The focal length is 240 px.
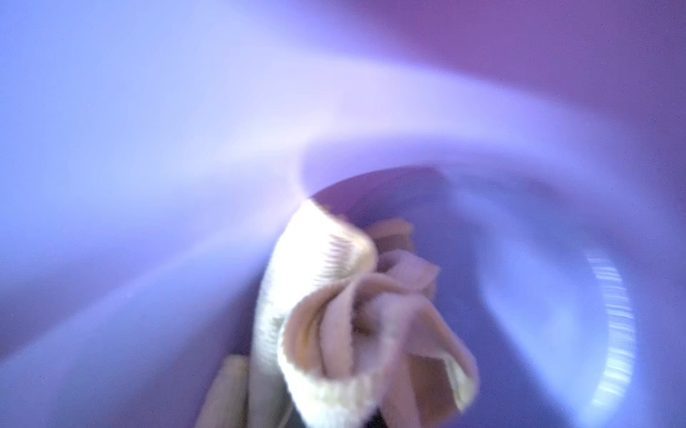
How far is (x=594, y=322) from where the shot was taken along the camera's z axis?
0.336 ft
